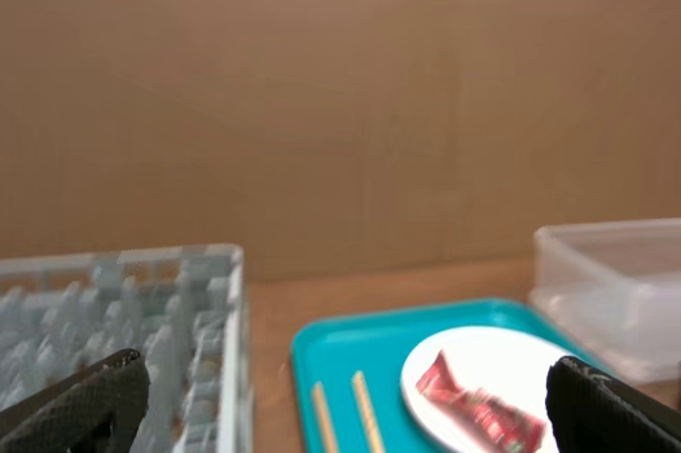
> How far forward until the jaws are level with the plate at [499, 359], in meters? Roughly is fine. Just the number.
0.27
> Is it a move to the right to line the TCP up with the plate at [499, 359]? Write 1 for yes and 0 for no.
1
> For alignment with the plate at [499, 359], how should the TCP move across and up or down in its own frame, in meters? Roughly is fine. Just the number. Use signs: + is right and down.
(0.16, 0.25)
